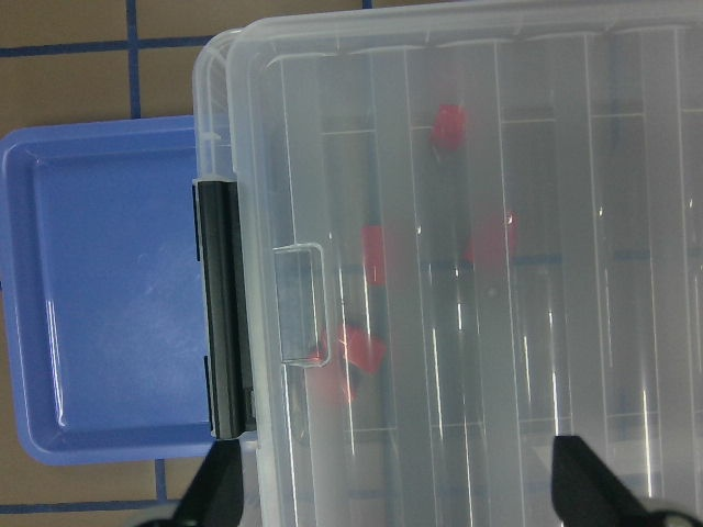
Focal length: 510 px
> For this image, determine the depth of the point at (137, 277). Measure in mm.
519
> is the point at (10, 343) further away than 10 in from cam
yes
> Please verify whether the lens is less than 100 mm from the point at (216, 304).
no
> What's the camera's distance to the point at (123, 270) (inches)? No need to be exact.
20
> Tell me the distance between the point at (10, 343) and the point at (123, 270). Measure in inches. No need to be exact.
5
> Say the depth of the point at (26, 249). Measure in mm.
506
